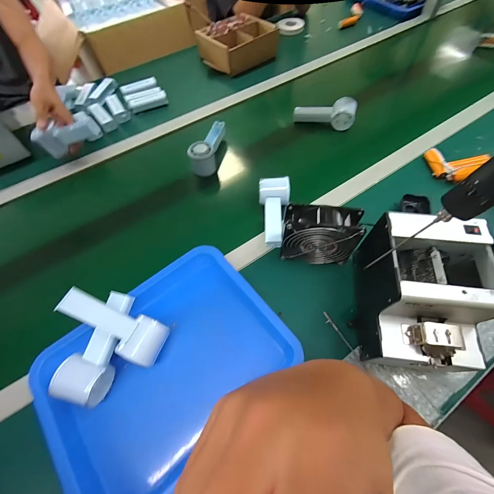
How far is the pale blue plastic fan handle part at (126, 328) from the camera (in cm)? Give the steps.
Edges: (59, 301), (161, 350)
Actual size ~ 16.3 cm
Size in the image = sqrt((161 - 59)**2 + (350 - 301)**2) = 113 px
Focal length ~ 260 px
Depth = focal length * actual size / size in the image = 260 * 16.3 / 113 = 37.5 cm
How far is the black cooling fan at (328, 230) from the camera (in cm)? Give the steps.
Edges: (283, 233), (365, 233)
Actual size ~ 13.6 cm
Size in the image = 365 - 283 = 82 px
Depth = focal length * actual size / size in the image = 260 * 13.6 / 82 = 43.1 cm
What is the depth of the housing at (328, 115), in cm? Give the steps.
Edges: (293, 113), (356, 113)
Actual size ~ 16.5 cm
Size in the image = 356 - 293 = 63 px
Depth = focal length * actual size / size in the image = 260 * 16.5 / 63 = 68.1 cm
